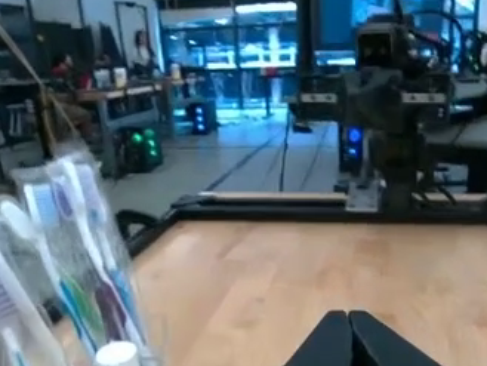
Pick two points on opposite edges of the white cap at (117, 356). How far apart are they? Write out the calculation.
Actual span ≈ 2.5 cm
Edge pixels: (98, 351), (139, 363)
Apparent span = sqrt((139 - 98)^2 + (363 - 351)^2) = 43 px
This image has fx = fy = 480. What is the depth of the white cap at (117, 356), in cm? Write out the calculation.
Depth = focal length * actual span / apparent span = 480 * 2.5 / 43 = 27.9 cm
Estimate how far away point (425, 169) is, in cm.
73.7
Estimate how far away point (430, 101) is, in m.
0.538
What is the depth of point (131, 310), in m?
0.329
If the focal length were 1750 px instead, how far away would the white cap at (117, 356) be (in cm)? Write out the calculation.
Depth = focal length * actual span / apparent span = 1750 * 2.5 / 43 = 101.7 cm
